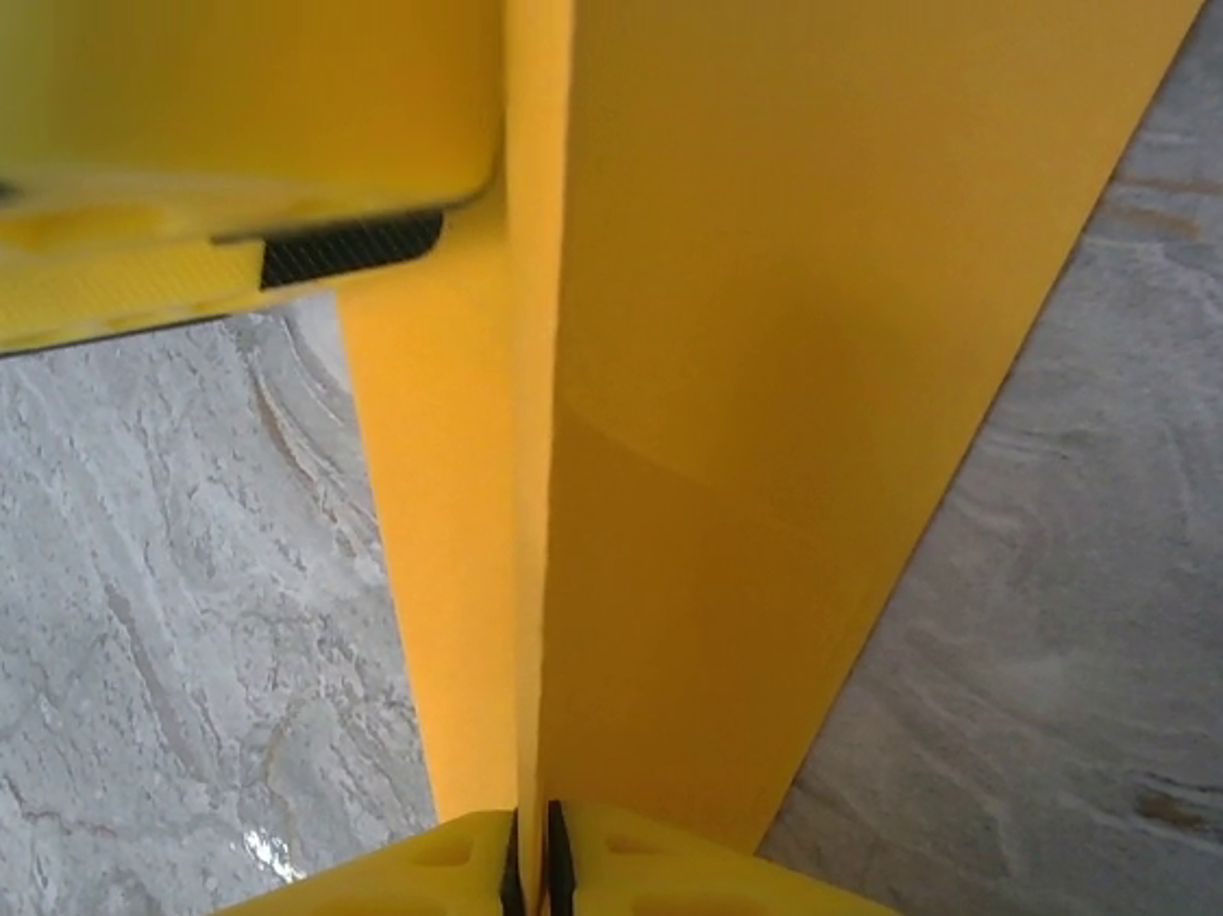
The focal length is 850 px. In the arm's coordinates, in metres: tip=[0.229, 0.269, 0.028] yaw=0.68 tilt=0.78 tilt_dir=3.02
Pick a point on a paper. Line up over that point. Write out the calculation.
Paper: pixel (788, 370)
Spot straight below the gripper: (539, 844)
Offset right in the picture ≈ 0.027 m
Offset up in the picture ≈ 0.050 m
Picture right, in the arm's axes = (cos(yaw), sin(yaw)) = (cos(0.68), sin(0.68)) = (0.778, 0.629)
Picture up, in the arm's axes = (-sin(yaw), cos(yaw)) = (-0.629, 0.778)
Move = offset right × picture right + offset up × picture up = 0.027 × (0.778, 0.629) + 0.050 × (-0.629, 0.778) = (-0.010, 0.056) m
Goal = tip + move = (0.229, 0.269) + (-0.010, 0.056) = (0.219, 0.325) m
Distance to move = √((-0.010)² + 0.056²) = 0.057 m
Lined up before moving (within 0.02 m)? 0.057 ≥ 0.02, so no
